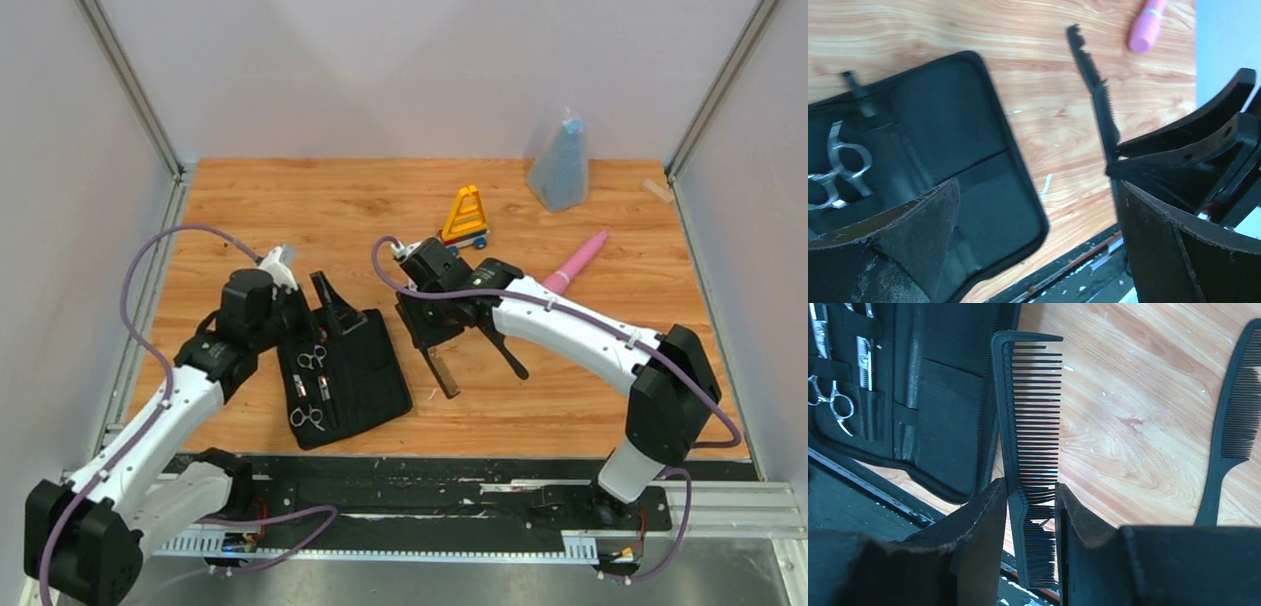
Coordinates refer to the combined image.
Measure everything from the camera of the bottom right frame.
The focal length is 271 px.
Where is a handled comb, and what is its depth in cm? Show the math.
Location: (1243, 409)
Endpoints: (1215, 416), (1256, 428)
Span in pixels = √((1256 − 1215)² + (428 − 416)²) = 43 px
Real span ≈ 3.7 cm
Depth = focal length × real span / span in pixels = 271 × 3.7 / 43 = 23.3 cm
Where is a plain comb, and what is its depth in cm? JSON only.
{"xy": [1029, 398], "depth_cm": 11.8}
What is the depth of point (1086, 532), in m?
0.078
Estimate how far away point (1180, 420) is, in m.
0.237
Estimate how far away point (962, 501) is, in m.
0.253
